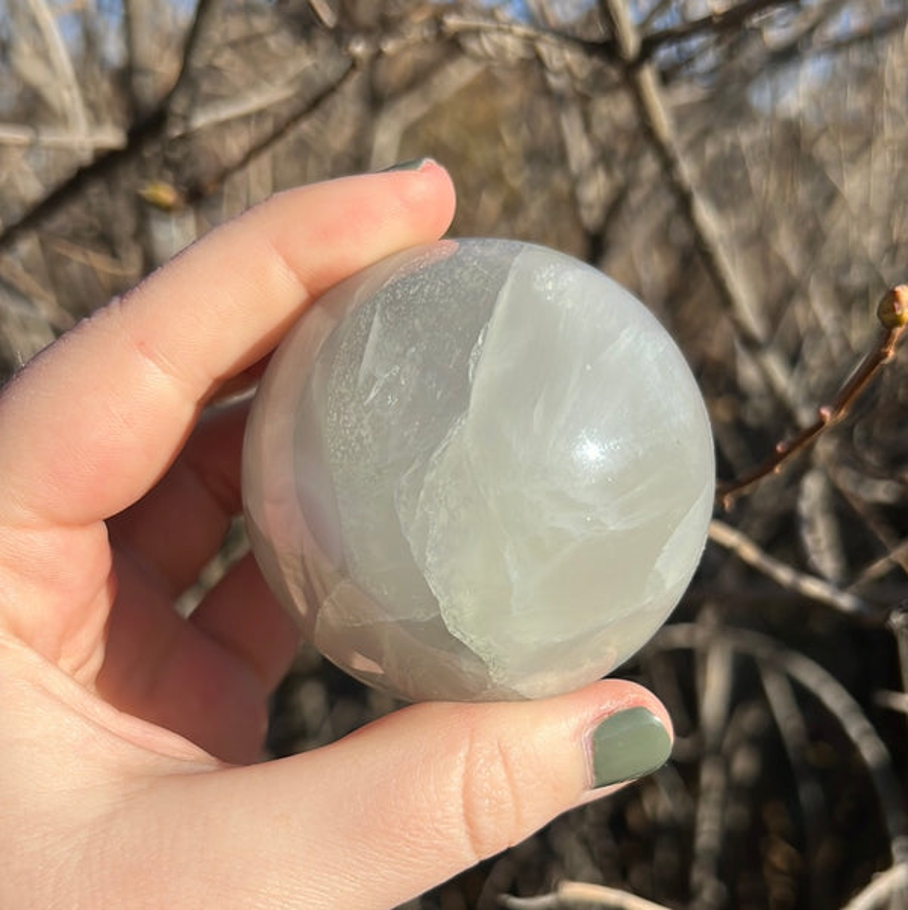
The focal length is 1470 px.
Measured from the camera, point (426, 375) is 0.202m away.
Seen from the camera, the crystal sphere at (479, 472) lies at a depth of 0.198m.
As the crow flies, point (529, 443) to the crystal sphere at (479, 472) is 0.008m.
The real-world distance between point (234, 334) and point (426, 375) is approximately 0.049m.
